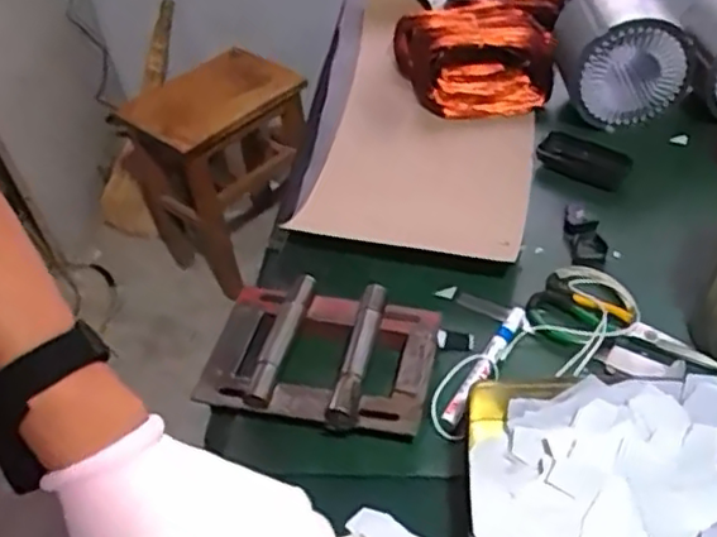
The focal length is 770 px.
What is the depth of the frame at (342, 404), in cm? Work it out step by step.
Edge pixels: (220, 333), (432, 372)
True size ≈ 19.2 cm
Size in the image = sqrt((432 - 220)^2 + (372 - 333)^2) = 216 px
Distance = focal length * true size / size in the image = 770 * 19.2 / 216 = 68.4 cm
